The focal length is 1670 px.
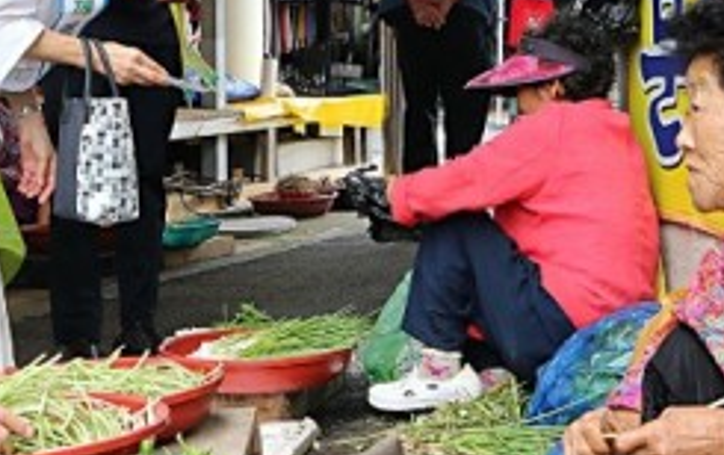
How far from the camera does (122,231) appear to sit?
6371mm

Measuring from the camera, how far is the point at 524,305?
223 inches

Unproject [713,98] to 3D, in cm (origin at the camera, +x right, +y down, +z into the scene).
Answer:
(66, -24, 324)

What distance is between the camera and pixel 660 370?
3484 millimetres

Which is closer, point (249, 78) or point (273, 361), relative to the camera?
point (273, 361)

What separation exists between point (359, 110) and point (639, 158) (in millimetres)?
9775

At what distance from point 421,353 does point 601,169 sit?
96cm

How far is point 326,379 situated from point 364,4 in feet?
49.7

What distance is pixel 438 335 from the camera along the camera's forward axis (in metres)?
5.92

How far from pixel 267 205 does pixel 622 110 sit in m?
6.35

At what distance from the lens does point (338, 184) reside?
13077 mm

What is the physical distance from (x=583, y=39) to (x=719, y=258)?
2337mm

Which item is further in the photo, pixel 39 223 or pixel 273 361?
pixel 39 223

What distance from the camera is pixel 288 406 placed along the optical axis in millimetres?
5652

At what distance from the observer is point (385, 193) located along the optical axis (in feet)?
19.5

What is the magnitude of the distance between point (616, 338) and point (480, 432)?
50 centimetres

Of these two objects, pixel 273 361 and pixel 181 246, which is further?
pixel 181 246

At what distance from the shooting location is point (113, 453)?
11.6 ft

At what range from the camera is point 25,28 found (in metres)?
4.81

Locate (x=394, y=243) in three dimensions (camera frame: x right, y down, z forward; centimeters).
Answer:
(20, 10, 1079)

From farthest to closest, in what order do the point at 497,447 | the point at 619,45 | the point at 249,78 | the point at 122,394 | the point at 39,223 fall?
the point at 249,78
the point at 39,223
the point at 619,45
the point at 497,447
the point at 122,394

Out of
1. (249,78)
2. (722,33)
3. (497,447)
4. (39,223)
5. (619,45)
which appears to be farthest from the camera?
(249,78)

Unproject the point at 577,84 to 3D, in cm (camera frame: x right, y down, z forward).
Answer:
(71, -48, 570)
